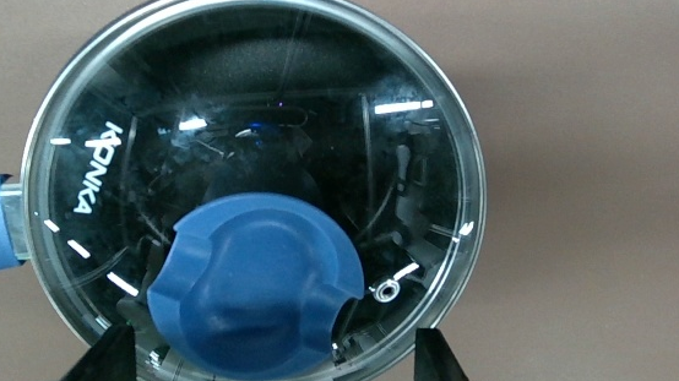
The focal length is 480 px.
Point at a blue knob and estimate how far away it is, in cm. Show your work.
Position in the image: (251, 289)
Edge pixels: (200, 368), (307, 204)
Span in the image = √((307 - 200)² + (368 - 204)²) = 196 px
Physical span ≈ 5.9 cm
Distance = focal length · physical span / span in the image = 480 · 5.9 / 196 = 14.4 cm
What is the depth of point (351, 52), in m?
0.164
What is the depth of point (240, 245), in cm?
13.6
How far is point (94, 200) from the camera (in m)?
0.167
